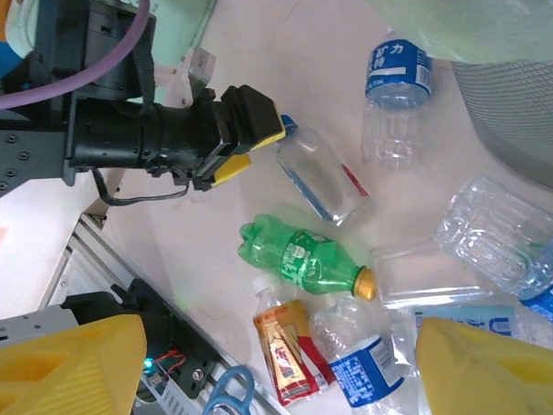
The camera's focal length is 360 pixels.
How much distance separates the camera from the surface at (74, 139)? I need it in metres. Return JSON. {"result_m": 0.249}
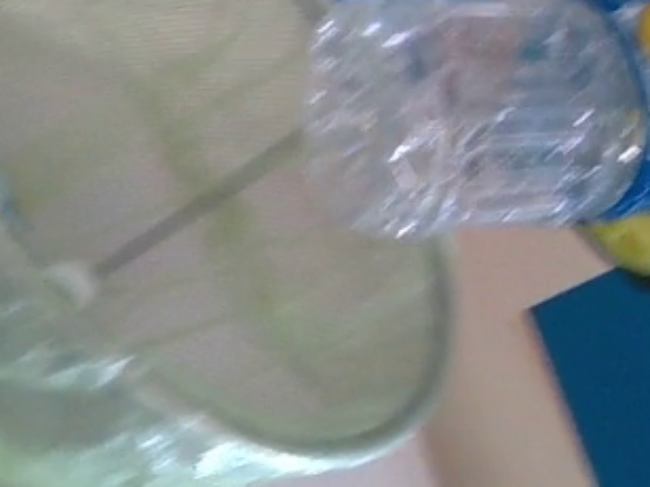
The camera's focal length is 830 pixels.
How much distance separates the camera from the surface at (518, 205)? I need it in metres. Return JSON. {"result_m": 0.212}
